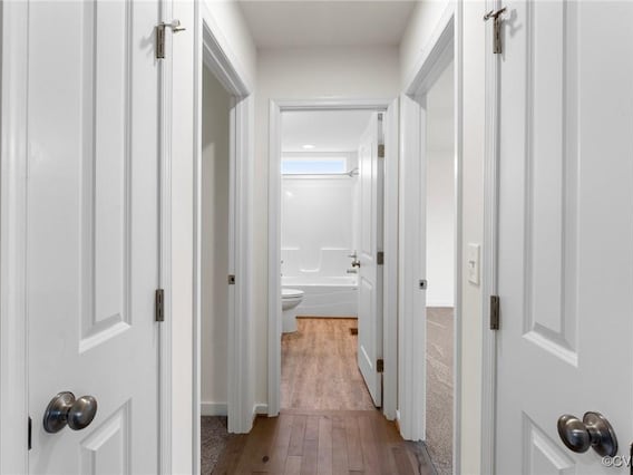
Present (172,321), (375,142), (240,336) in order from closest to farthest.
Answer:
(172,321), (240,336), (375,142)

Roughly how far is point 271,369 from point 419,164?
164cm

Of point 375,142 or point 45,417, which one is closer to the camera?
point 45,417

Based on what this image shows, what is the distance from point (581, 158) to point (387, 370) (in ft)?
6.74

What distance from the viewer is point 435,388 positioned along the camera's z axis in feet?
9.53

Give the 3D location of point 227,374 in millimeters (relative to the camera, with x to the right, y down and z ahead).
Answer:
(-573, 882, 2412)

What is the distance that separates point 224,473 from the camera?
1928mm

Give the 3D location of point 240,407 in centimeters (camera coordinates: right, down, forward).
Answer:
(-48, 106, 232)

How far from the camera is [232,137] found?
7.62ft

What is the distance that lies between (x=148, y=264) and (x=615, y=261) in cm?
106

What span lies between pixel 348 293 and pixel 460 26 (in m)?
4.22

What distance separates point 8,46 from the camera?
0.57m

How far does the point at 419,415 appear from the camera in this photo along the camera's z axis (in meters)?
2.25

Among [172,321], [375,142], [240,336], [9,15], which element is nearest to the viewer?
[9,15]

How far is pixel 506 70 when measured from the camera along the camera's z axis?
40.2 inches

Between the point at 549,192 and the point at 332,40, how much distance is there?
6.74 ft

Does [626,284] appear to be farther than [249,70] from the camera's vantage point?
No

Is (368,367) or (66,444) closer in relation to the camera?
(66,444)

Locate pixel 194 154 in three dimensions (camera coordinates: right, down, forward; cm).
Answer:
(-46, -31, 140)

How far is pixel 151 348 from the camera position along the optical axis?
1.06m

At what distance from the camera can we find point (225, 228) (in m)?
2.49

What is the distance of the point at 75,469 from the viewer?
2.47 ft

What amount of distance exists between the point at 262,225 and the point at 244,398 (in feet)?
3.61
